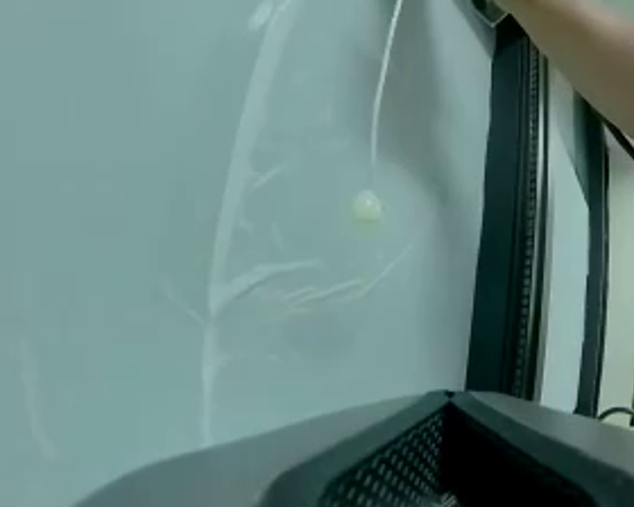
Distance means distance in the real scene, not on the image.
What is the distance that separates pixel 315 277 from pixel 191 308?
102mm

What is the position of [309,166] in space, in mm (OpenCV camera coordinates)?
(-8, -70, 280)

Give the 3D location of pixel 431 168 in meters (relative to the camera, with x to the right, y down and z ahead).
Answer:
(0.135, -0.105, 0.395)

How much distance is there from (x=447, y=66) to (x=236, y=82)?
0.323m

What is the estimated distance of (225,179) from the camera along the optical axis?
23.7 cm

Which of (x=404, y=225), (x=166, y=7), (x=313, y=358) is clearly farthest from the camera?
(x=404, y=225)

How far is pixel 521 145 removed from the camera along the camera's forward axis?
0.459 meters

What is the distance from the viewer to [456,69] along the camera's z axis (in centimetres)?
43.0

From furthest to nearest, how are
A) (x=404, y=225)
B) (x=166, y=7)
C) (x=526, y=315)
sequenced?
(x=526, y=315) > (x=404, y=225) > (x=166, y=7)

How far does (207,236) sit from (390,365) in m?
0.231

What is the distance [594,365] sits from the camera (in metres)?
1.747

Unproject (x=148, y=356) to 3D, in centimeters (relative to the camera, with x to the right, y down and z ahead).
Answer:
(-10.3, 6.0, 21.0)

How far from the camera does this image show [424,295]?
395mm

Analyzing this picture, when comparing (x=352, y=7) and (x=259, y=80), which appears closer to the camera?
(x=259, y=80)

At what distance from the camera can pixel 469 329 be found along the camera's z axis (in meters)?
0.478

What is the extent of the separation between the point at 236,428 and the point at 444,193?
0.349m

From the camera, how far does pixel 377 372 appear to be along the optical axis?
0.340 meters

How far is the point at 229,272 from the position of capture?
24.2 cm

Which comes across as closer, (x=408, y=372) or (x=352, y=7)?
(x=352, y=7)

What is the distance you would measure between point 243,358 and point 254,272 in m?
0.061

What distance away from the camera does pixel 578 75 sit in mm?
227

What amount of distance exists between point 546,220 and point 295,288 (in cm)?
42.4
